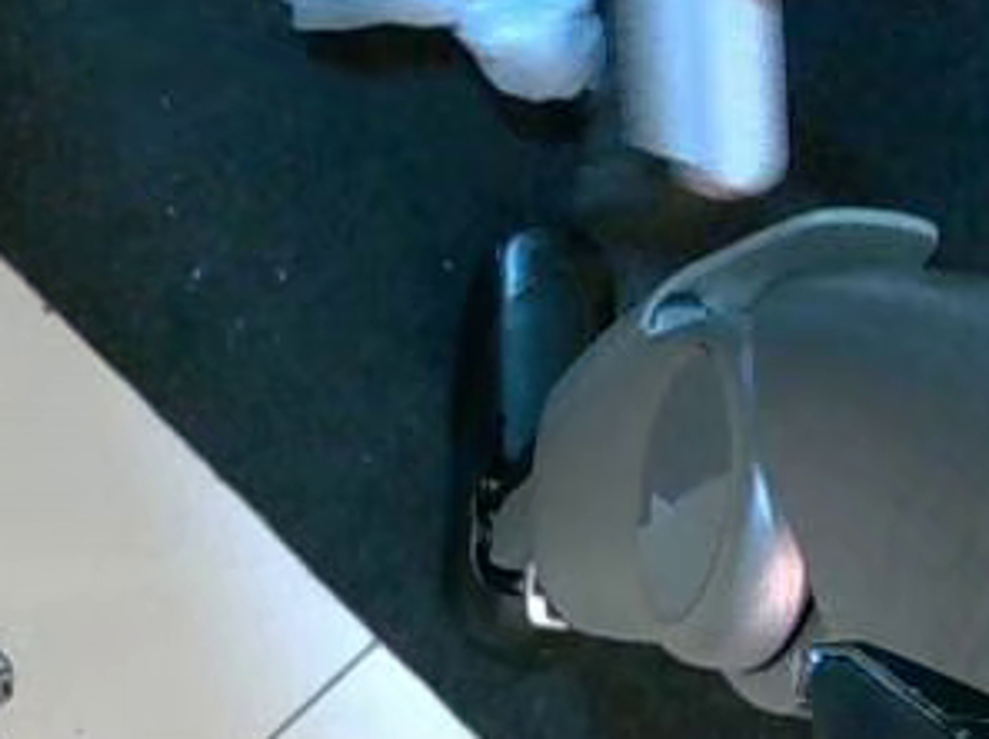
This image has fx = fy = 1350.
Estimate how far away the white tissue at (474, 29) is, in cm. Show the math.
True size ≈ 13.4 cm
Edges: (292, 13), (600, 41)
Apparent size = sqrt((600 - 292)^2 + (41 - 13)^2) = 309 px
Distance = focal length * true size / apparent size = 1350 * 13.4 / 309 = 58.5 cm
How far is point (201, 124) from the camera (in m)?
0.610
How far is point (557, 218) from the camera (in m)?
0.615
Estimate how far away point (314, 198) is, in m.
0.616
